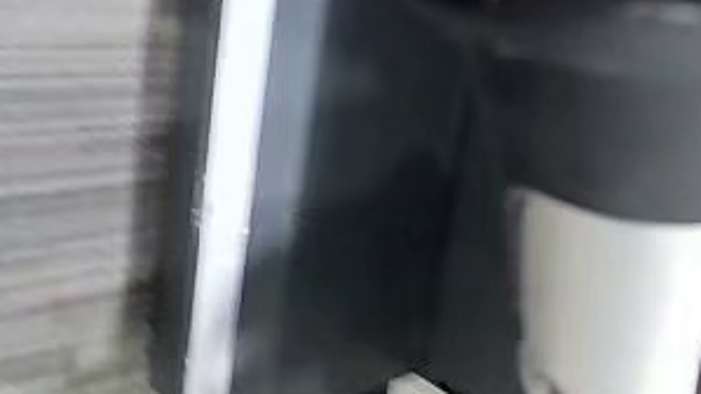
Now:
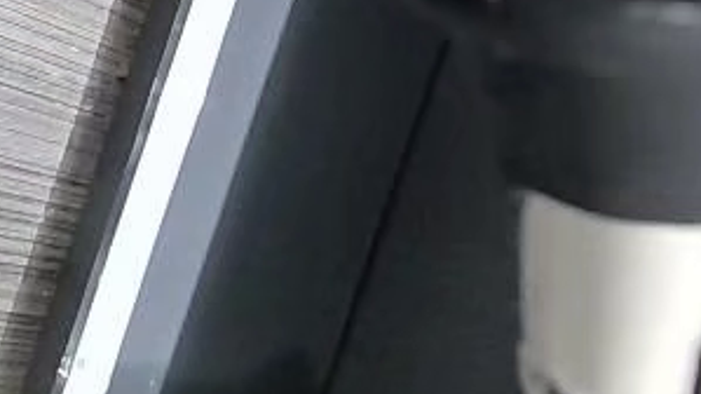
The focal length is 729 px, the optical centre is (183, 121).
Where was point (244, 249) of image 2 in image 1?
[346, 70]
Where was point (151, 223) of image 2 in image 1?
[248, 68]
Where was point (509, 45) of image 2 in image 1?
on the gripper
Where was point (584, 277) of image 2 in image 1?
on the gripper
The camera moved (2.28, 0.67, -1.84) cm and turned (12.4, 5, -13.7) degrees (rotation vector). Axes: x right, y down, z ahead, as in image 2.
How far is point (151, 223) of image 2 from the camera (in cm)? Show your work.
Same point in image 1: (248, 68)
Lens distortion: small
With the camera's turn undone = (248, 68) rotated by (-12.4, -5, 13.7) degrees = (177, 235)
Disparity in x = 177 - 151 = 26 px
Pixels from centre = 177 - 183 = -6 px
Depth = (focal length * move right - pixels from centre * move ahead) / disparity = (729 * 2.28 - (-6) * (-1.84)) / 26 = (1662.12 - 11.04) / 26 = 1651.08 / 26 = 63.5 cm
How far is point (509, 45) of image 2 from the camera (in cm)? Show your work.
Same point in image 1: it moves with the camera, so can't triangulate
Depth by eye ≈ 6.8 cm
